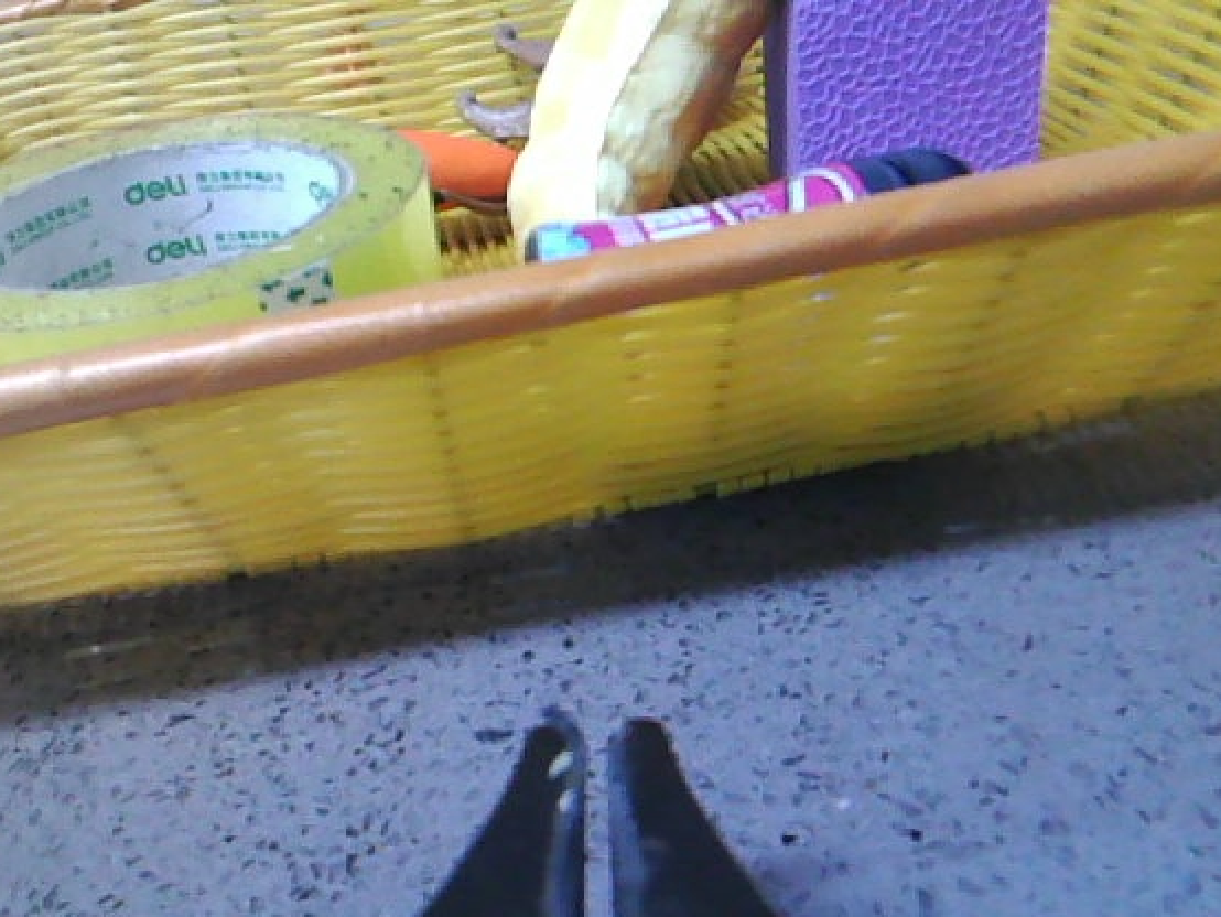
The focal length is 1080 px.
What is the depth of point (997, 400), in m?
0.19
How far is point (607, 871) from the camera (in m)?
0.09
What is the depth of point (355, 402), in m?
0.15
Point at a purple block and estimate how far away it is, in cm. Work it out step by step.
Pixel: (904, 76)
Endpoints: (785, 87), (1043, 87)
Size in the image = 1043 - 785 = 258 px
Actual size ≈ 6.4 cm
Depth = focal length × actual size / size in the image = 1080 × 6.4 / 258 = 26.8 cm
